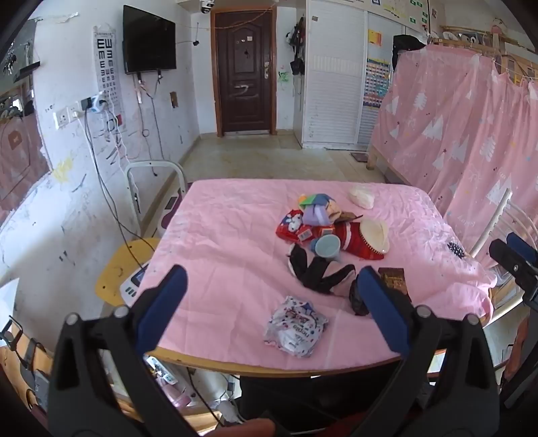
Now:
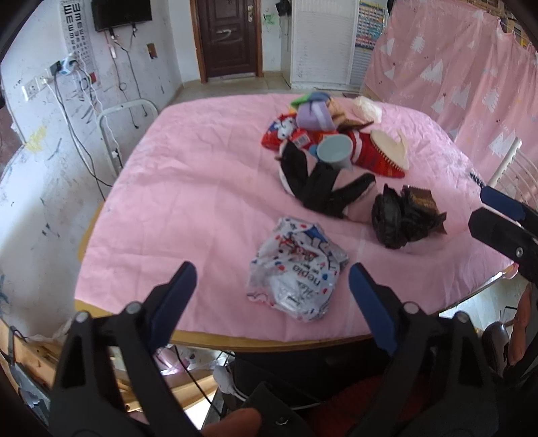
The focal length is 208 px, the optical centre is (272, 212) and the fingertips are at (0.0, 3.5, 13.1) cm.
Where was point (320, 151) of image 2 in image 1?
[317, 248]
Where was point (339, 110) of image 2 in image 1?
[335, 210]
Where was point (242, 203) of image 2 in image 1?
[262, 282]
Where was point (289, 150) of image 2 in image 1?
[295, 251]
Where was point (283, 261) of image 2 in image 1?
[287, 322]
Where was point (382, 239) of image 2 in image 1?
[353, 309]
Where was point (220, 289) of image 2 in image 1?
[246, 336]
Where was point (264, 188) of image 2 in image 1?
[276, 271]
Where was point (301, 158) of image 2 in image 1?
[303, 255]
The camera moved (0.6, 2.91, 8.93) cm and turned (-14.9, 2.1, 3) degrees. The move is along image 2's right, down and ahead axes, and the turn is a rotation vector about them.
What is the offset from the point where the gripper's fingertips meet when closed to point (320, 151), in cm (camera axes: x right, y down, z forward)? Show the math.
In image 1: (317, 248)
Lens distortion: too large to triangulate
Estimated depth ≈ 18.3 cm
Right of the camera ≈ 4.5 cm
Down from the camera ≈ -5.6 cm
Offset = (right, down, depth) − fingertips = (4.5, -5.6, 18.3) − (0.0, 3.5, 13.1) = (4.5, -9.1, 5.2) cm
Between the fingers? no
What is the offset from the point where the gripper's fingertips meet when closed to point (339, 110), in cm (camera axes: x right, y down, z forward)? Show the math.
In image 1: (335, 210)
Lens distortion: too large to triangulate
Estimated depth ≈ 20.8 cm
Right of the camera ≈ 7.7 cm
Down from the camera ≈ -11.6 cm
Offset = (right, down, depth) − fingertips = (7.7, -11.6, 20.8) − (0.0, 3.5, 13.1) = (7.7, -15.1, 7.7) cm
Between the fingers? no
